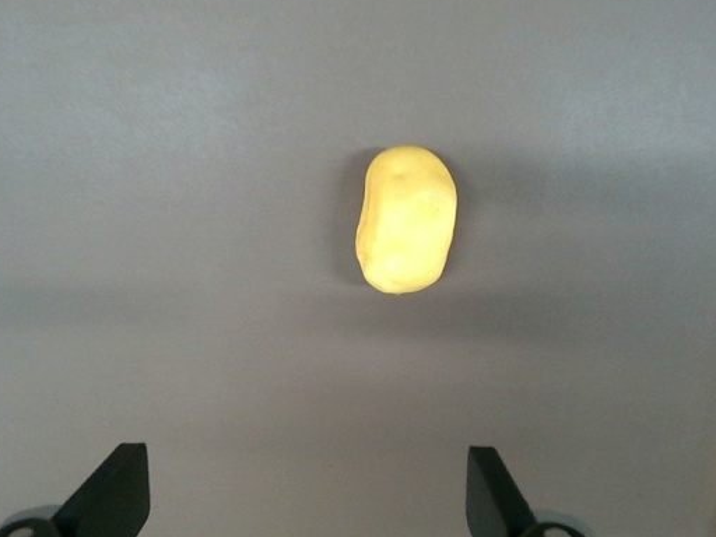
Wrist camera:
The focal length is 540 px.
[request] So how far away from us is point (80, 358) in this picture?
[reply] About 369 millimetres from the camera.
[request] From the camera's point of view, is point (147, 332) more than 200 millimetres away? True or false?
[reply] True.
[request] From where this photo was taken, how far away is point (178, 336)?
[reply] Approximately 368 millimetres.
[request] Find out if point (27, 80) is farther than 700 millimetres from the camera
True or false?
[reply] False.
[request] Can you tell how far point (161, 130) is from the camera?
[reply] Point (161, 130) sits about 339 millimetres away.
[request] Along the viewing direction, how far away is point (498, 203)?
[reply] 355 millimetres.
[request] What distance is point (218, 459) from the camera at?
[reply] 388 millimetres, roughly.
